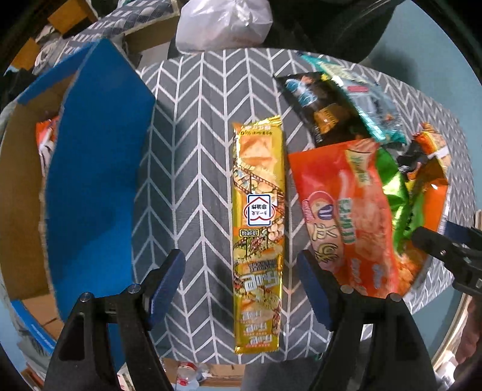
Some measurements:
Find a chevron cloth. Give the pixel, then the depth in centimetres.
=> (193, 99), 17 cm
